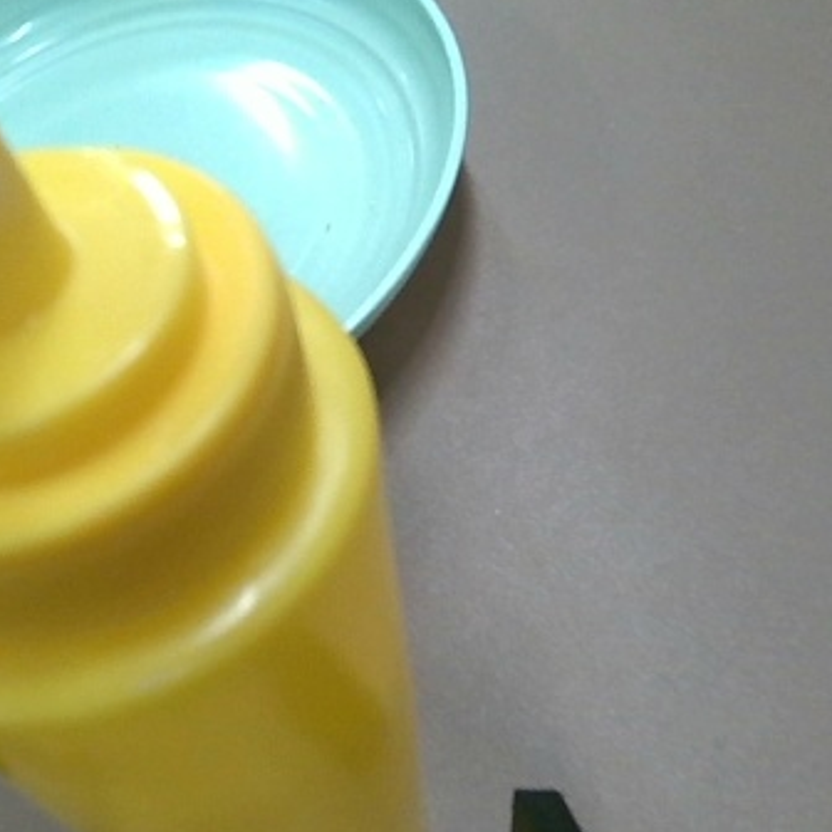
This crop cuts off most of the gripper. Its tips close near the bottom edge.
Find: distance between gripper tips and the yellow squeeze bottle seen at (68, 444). The yellow squeeze bottle seen at (68, 444) is 11 centimeters away.
